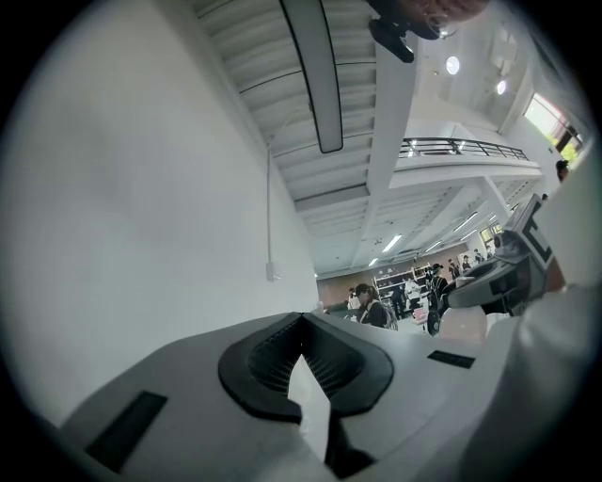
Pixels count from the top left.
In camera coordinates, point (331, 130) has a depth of 35.8 inches.
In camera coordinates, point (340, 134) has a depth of 37.0 inches.
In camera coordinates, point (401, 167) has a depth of 70.8 inches.
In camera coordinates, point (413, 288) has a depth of 165.4 inches.
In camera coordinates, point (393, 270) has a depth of 175.9 inches.
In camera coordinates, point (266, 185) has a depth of 41.0 inches.
